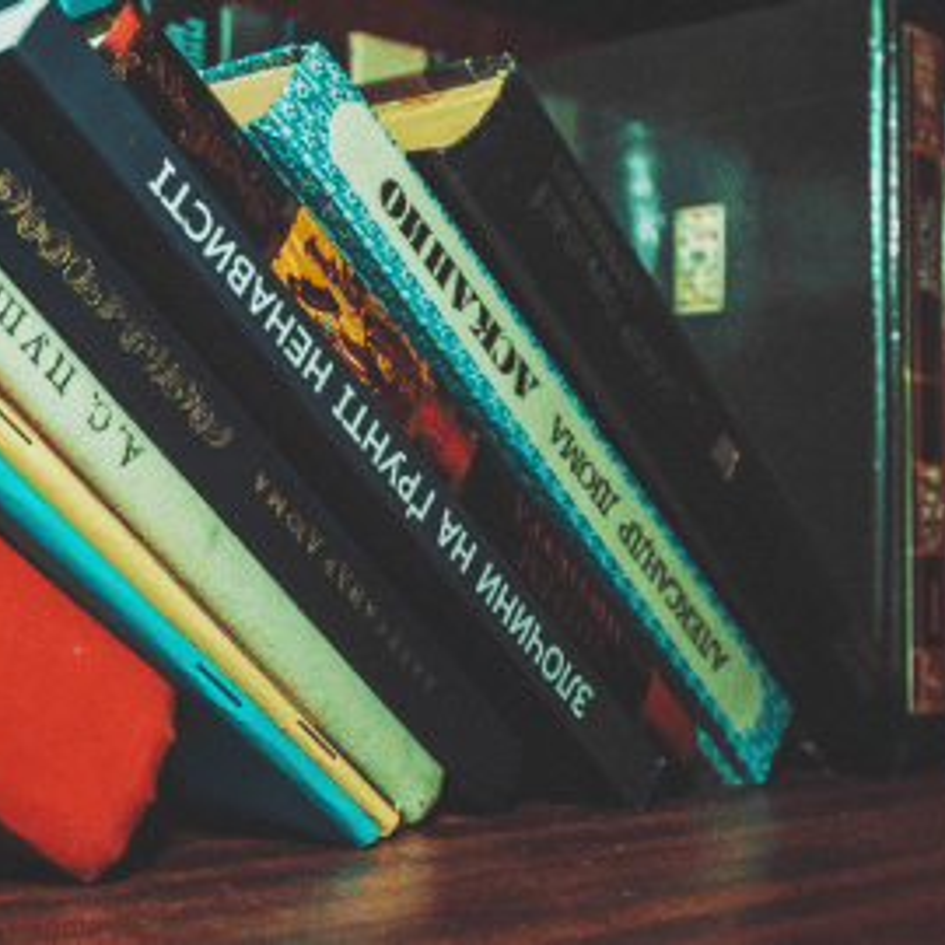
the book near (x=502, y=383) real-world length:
20 cm.
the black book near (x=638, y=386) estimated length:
20 cm.
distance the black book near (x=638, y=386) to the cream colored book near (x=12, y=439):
18 cm.
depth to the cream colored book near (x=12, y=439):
38 cm.
